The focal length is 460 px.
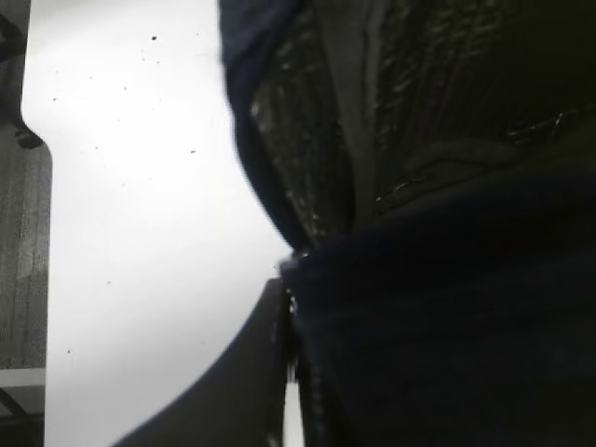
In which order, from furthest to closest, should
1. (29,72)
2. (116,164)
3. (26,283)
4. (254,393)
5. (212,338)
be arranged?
1. (26,283)
2. (29,72)
3. (116,164)
4. (212,338)
5. (254,393)

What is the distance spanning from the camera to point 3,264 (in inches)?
53.20

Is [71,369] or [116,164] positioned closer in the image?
[71,369]

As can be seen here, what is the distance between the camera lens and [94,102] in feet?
0.993

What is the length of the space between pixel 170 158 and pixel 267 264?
94mm

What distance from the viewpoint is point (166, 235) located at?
0.756 ft

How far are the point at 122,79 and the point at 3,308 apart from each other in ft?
4.071

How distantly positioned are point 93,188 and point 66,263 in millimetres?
46

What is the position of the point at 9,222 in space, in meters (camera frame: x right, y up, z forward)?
(-0.907, -0.048, 1.439)

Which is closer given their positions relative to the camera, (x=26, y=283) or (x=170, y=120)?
(x=170, y=120)

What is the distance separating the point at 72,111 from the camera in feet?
0.997

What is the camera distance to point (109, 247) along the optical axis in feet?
0.771

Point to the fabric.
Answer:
[448,325]

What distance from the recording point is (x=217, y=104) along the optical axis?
271mm

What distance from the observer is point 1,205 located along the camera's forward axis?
149.0 cm

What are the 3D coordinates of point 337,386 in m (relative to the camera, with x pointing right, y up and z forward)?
(0.006, -0.028, 0.071)

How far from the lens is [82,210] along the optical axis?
0.831 ft

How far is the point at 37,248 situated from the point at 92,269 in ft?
4.298
